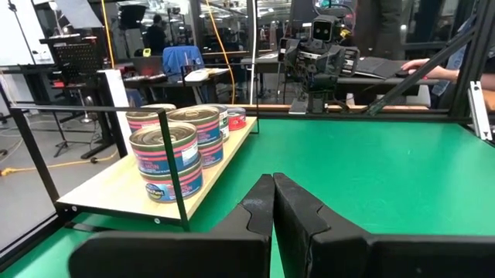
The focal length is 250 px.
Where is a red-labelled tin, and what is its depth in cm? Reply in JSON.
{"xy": [236, 112], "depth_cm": 57.0}
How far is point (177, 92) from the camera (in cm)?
263.3
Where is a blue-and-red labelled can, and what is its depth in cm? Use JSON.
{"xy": [147, 138], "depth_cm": 31.5}
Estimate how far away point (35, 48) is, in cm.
273.4
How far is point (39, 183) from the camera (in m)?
2.148
